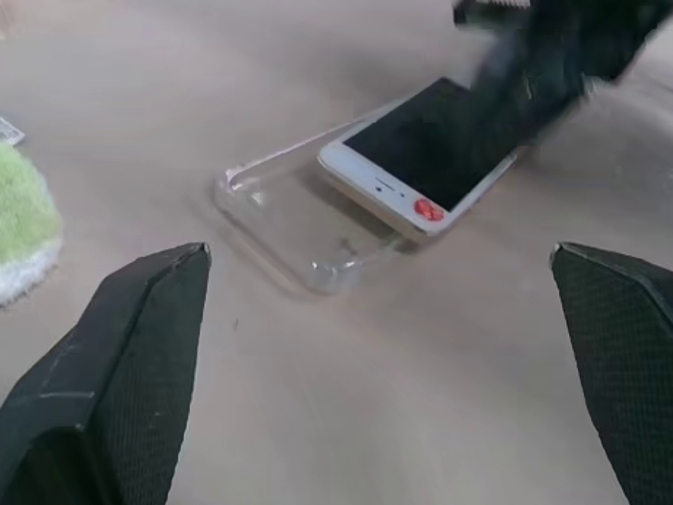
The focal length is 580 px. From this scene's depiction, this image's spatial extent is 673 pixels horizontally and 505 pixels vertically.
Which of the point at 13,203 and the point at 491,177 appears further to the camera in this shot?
the point at 491,177

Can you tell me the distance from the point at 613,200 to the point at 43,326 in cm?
23.1

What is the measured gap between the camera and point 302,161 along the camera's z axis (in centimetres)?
22.7

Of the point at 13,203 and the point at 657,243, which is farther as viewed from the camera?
the point at 657,243

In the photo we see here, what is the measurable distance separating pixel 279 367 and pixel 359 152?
0.090 m

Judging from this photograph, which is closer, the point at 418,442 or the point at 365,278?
the point at 418,442

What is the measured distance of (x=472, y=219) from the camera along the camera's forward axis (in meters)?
0.228

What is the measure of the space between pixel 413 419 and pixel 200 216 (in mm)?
96

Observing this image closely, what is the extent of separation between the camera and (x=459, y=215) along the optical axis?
0.677ft

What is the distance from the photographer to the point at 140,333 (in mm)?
70

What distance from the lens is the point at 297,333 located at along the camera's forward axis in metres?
0.173

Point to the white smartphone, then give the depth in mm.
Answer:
(425, 164), 220 mm

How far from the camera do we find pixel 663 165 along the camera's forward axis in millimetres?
288

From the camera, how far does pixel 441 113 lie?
0.806ft

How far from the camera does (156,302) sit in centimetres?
7.6

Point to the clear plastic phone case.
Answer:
(279, 203)

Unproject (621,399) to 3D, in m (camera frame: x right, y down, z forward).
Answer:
(0.039, 0.020, 0.080)

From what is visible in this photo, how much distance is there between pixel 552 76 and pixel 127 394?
18.2 cm

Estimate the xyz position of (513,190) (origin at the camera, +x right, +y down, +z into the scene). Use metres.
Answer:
(0.075, -0.027, 0.247)
